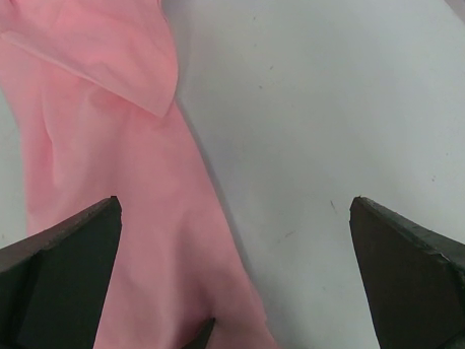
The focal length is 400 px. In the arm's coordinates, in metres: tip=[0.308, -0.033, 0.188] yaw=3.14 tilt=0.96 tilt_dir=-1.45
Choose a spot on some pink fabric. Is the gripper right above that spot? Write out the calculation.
Pink fabric: pixel (72, 29)
Spot straight below the gripper: (274, 195)
Offset right in the image ≈ -0.160 m
Offset up in the image ≈ 0.136 m
Image right, in the arm's axes = (cos(yaw), sin(yaw)) = (cos(3.14), sin(3.14)) = (-1.000, 0.002)
Image up, in the arm's axes = (-sin(yaw), cos(yaw)) = (-0.002, -1.000)
Move = offset right × image right + offset up × image up = -0.160 × (-1.000, 0.002) + 0.136 × (-0.002, -1.000) = (0.160, -0.136) m
Target = tip + move = (0.308, -0.033) + (0.160, -0.136) = (0.468, -0.169) m
Distance to move = √(0.160² + (-0.136)²) = 0.210 m
Lined up (within 0.02 m)? 0.210 ≥ 0.02, so no
